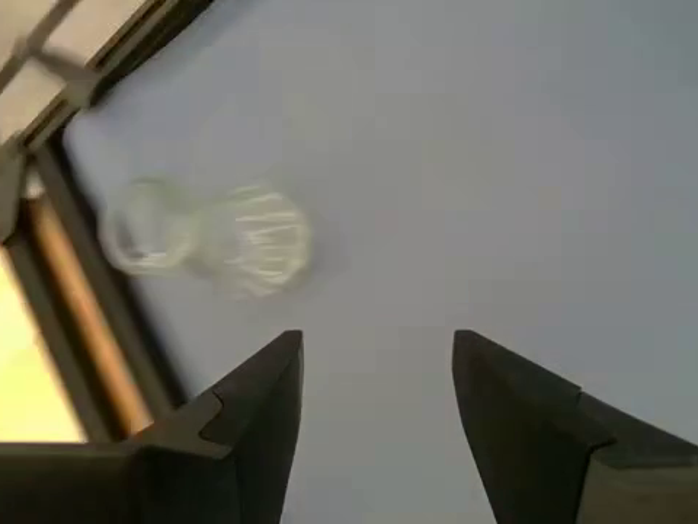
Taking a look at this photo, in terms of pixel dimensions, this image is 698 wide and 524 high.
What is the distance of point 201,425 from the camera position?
6.2cm

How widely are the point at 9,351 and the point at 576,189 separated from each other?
0.38 metres

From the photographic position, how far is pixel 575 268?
0.22 meters

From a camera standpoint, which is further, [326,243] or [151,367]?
[151,367]

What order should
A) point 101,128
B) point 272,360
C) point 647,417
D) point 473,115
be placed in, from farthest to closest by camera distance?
1. point 101,128
2. point 473,115
3. point 647,417
4. point 272,360

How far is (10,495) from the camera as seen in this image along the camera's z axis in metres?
0.04

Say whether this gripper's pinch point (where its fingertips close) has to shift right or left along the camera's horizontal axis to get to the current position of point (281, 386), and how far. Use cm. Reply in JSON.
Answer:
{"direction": "left", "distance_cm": 1.8}

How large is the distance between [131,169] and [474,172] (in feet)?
0.72

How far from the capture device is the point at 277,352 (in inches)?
3.58

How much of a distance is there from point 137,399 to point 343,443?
132mm

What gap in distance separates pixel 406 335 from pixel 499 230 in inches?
2.80

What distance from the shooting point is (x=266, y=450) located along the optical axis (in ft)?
0.23

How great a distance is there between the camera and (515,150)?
0.771 ft

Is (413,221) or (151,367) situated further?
(151,367)

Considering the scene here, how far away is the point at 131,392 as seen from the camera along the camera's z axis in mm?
287

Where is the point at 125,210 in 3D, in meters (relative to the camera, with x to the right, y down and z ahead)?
(-0.149, -0.034, 0.309)

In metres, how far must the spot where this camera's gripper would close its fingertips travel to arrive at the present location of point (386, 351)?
0.14

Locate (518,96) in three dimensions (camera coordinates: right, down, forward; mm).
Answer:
(84, -82, 235)

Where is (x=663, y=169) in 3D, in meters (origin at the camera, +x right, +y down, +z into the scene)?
(0.141, -0.041, 0.215)

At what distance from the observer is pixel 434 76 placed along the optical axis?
24.9 cm

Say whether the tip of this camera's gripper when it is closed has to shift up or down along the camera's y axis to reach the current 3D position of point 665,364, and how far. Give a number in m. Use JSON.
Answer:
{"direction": "down", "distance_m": 0.025}

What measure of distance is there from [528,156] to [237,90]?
0.568ft

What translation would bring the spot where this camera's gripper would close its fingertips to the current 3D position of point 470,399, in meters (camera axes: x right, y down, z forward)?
(0.018, 0.007, -0.015)

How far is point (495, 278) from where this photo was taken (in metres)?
0.24

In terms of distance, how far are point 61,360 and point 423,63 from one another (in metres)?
0.29

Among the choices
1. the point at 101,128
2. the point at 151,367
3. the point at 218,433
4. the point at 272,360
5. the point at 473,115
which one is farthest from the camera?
the point at 101,128

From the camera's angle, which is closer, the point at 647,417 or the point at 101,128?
the point at 647,417
